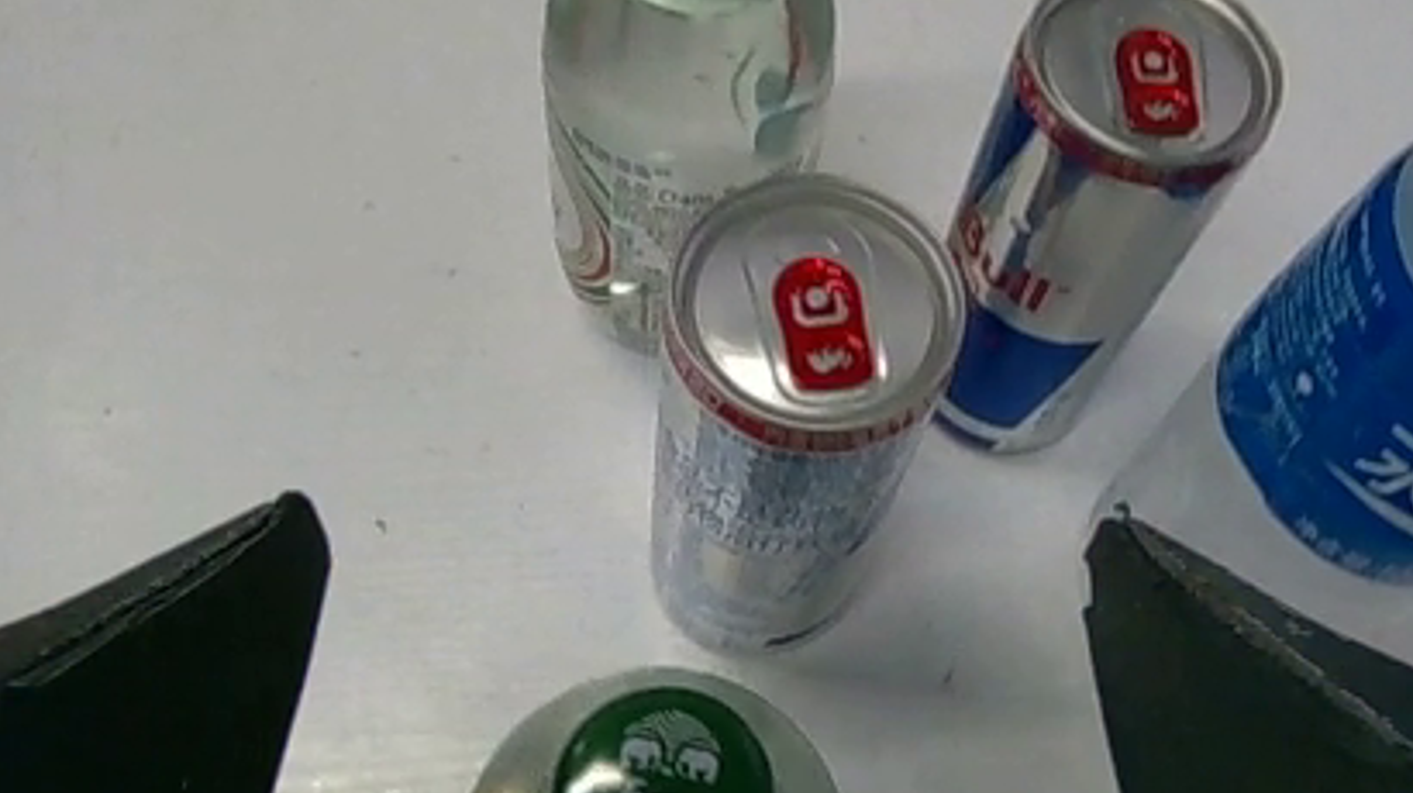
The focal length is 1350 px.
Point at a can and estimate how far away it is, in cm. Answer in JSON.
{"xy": [1139, 101], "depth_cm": 26.0}
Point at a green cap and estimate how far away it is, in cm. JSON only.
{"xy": [663, 787], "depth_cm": 15.8}
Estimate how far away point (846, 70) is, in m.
0.428
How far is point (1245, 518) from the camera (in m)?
0.271
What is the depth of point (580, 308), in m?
0.379
